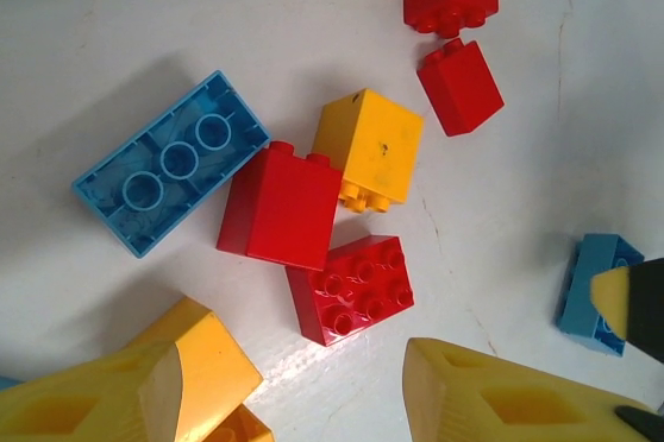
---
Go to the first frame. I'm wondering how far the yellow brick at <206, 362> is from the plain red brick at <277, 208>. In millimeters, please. 56
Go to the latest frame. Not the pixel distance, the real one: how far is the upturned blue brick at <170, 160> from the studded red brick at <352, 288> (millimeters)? 88
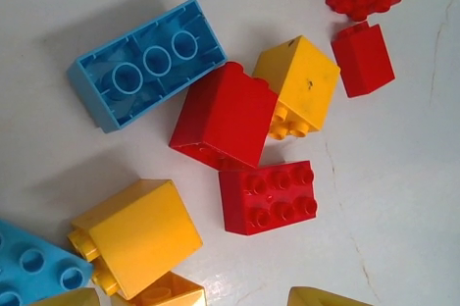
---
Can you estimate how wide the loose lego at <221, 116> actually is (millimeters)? 43
